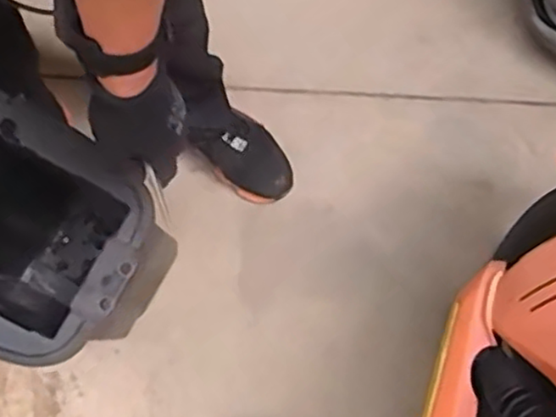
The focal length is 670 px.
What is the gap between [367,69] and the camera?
1072 millimetres

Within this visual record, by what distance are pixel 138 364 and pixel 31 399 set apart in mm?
164

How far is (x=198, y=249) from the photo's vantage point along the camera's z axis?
1056mm

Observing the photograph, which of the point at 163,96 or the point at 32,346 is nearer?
the point at 163,96

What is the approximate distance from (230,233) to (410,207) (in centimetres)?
28.7

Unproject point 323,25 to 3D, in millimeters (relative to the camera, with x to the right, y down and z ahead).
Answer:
(76, -306, 1084)

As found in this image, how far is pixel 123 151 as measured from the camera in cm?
55.8

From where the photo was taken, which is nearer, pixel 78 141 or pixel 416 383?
pixel 78 141

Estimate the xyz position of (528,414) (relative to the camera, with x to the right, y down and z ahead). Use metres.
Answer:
(0.231, 0.188, 0.629)

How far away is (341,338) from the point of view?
102.1 centimetres

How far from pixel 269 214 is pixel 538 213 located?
1.378 ft

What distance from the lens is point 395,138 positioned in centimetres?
105.9

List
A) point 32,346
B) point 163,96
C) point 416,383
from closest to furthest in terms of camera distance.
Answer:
point 163,96
point 32,346
point 416,383

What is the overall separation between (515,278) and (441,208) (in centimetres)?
33.2

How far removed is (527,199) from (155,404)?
646 millimetres

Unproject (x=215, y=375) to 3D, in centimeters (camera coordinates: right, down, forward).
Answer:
(-9.3, 24.8, 103.1)

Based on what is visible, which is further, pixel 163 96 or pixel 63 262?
pixel 63 262

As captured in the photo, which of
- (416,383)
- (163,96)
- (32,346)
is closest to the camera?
(163,96)

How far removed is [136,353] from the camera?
1.026m

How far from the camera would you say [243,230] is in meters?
1.062

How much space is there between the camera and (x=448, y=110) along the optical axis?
1052 millimetres

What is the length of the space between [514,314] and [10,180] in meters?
0.638

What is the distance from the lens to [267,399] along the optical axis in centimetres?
101.9
